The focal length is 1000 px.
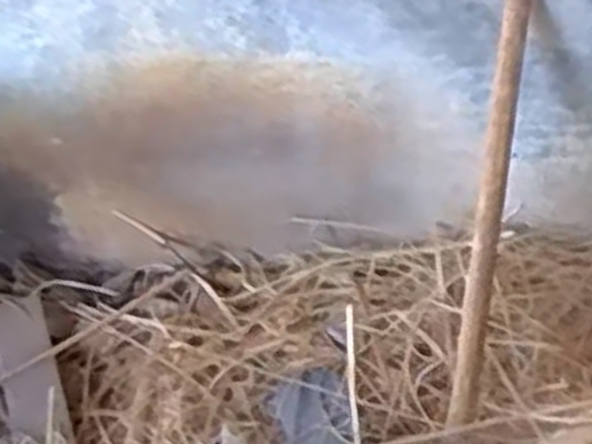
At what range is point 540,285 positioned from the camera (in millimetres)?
1178

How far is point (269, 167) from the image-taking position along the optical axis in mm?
1166

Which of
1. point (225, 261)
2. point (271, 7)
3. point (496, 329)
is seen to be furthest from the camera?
point (225, 261)

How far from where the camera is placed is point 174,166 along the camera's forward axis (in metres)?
1.174

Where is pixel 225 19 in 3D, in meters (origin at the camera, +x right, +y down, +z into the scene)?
(-0.071, -0.204, 1.005)

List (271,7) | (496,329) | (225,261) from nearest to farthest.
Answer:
(271,7), (496,329), (225,261)

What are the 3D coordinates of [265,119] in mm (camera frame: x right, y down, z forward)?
(-34, -113, 1104)

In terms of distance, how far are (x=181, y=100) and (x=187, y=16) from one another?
0.111m

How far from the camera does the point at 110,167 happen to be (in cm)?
118.5

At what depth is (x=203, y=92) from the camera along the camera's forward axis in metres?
1.075

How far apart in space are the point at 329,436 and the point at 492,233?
0.950 feet

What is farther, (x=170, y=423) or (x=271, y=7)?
(x=170, y=423)

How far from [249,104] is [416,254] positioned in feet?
0.961

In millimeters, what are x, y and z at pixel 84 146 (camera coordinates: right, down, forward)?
(-243, -87, 1157)

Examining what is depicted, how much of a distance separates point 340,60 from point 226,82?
125 mm

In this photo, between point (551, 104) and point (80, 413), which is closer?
point (551, 104)

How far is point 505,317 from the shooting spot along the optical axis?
44.19 inches

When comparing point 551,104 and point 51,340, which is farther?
point 51,340

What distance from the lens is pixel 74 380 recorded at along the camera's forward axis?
1210 millimetres

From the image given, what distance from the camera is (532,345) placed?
42.46 inches

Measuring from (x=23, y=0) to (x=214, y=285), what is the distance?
1.435 feet

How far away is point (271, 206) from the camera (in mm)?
1218

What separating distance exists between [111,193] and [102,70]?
19.9 centimetres
